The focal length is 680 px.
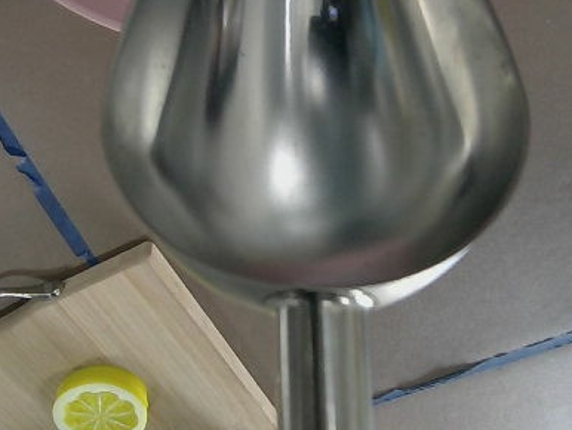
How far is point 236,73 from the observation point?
0.424 ft

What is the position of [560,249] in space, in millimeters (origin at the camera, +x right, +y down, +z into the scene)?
(174, 22, 444)

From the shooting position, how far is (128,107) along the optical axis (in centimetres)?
13.4

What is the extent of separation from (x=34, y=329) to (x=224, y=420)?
0.14 metres

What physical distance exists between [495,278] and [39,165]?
0.29 metres

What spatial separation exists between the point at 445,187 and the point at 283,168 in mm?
30

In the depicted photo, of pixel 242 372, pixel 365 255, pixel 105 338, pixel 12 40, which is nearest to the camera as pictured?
pixel 365 255

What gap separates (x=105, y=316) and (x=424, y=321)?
0.21 meters

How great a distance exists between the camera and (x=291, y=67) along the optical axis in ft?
0.42

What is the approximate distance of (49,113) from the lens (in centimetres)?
36.3

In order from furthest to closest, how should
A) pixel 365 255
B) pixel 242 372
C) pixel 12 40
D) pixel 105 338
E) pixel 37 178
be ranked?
pixel 242 372
pixel 105 338
pixel 37 178
pixel 12 40
pixel 365 255

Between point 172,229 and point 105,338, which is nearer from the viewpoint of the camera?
point 172,229

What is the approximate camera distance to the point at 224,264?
0.12m

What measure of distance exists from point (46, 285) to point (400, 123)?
0.34 m

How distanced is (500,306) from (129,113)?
38.3 cm

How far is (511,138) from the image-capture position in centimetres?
13.6

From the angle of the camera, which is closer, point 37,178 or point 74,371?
point 37,178

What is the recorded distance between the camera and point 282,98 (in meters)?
0.13

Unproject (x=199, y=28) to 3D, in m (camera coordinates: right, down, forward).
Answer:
(-0.017, -0.037, 0.134)

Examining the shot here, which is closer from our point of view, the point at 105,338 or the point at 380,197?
the point at 380,197

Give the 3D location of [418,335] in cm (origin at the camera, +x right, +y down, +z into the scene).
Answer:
(9.0, 8.1, 47.4)

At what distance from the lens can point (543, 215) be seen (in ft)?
1.41

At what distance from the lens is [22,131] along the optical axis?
1.207ft
